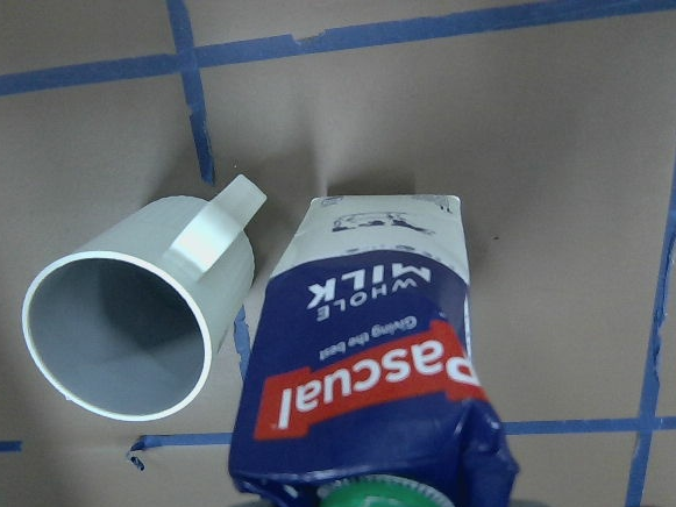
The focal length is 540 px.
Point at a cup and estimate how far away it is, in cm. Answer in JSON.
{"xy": [128, 316], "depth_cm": 28.4}
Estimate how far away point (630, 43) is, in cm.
24.9
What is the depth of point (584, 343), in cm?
31.3
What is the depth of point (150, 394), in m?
0.254
